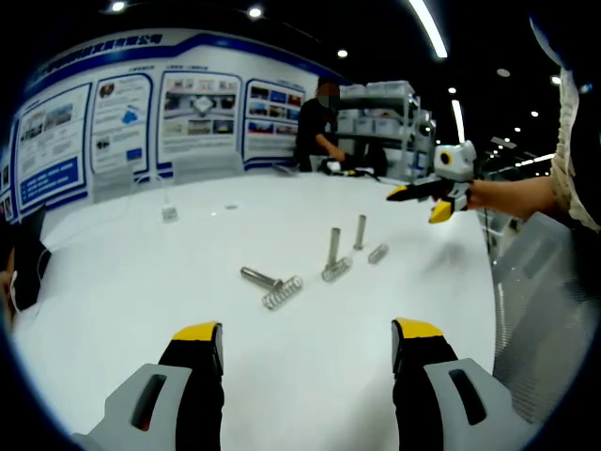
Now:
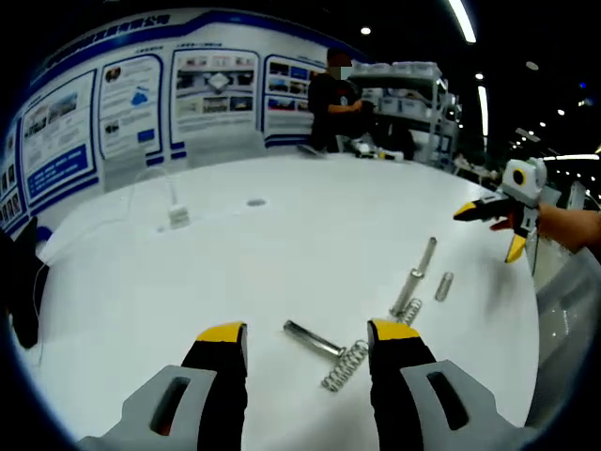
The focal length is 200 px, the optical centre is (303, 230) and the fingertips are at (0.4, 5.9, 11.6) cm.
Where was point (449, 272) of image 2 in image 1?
[384, 244]
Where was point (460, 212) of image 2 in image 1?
[392, 194]
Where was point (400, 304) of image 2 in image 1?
[331, 259]
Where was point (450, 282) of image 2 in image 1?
[385, 250]
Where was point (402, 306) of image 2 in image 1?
[332, 261]
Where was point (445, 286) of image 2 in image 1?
[378, 252]
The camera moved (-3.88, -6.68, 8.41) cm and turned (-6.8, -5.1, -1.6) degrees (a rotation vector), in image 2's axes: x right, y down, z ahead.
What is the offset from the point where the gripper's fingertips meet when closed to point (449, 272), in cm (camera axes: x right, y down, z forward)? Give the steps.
Same point in image 1: (384, 244)
Lens distortion: too large to triangulate
Depth ≈ 22.2 cm
Right of the camera ≈ 20.6 cm
Down from the camera ≈ 6.0 cm
Offset = (right, down, depth) - fingertips = (20.6, 6.0, 22.2) - (0.4, 5.9, 11.6) = (20.2, 0.1, 10.6) cm
Between the fingers? no
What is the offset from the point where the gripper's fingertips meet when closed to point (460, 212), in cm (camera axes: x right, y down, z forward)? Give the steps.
Same point in image 1: (392, 194)
Lens distortion: too large to triangulate
Depth ≈ 22.2 cm
Right of the camera ≈ 22.7 cm
Down from the camera ≈ -2.5 cm
Offset = (right, down, depth) - fingertips = (22.7, -2.5, 22.2) - (0.4, 5.9, 11.6) = (22.3, -8.4, 10.6) cm
Between the fingers? no
